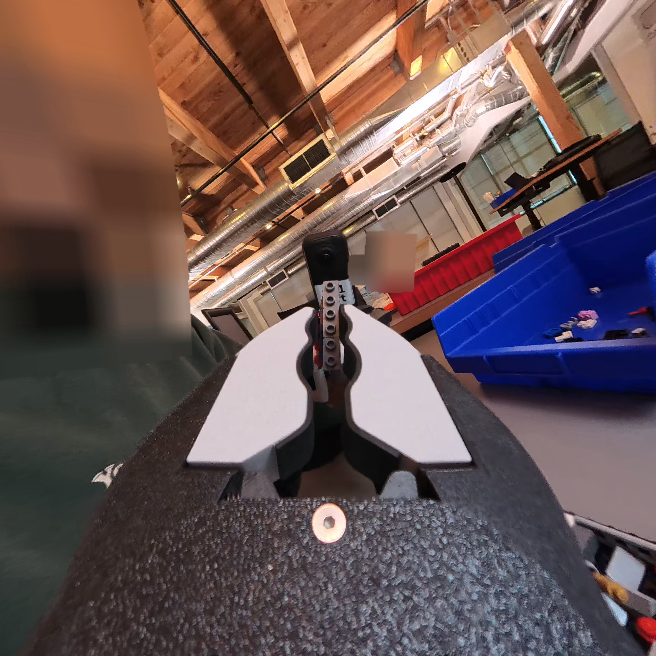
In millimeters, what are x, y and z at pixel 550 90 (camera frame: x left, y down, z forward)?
(-2679, -2870, 3368)

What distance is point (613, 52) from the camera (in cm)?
377.8

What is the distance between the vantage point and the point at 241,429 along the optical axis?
0.07m

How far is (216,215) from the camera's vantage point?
14.731 ft

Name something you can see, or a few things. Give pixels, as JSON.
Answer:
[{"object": "blue bin", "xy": [537, 340]}]

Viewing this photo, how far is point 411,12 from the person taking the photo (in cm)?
244.2

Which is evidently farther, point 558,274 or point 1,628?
point 558,274

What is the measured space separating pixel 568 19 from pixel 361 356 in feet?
17.40

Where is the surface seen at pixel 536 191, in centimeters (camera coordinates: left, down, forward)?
(-211.0, -138.2, 283.1)

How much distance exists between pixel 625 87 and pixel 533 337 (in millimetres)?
6139

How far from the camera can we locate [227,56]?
2.56 metres

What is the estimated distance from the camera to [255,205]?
3749 mm

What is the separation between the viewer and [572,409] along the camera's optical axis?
232 millimetres

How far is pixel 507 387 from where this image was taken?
0.31 m

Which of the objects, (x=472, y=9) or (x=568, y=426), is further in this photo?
(x=472, y=9)

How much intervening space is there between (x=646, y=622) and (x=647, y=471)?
94 millimetres

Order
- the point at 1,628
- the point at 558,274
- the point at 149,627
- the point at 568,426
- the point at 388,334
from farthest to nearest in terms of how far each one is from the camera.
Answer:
the point at 558,274 → the point at 568,426 → the point at 1,628 → the point at 388,334 → the point at 149,627

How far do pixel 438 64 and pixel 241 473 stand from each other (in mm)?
4522
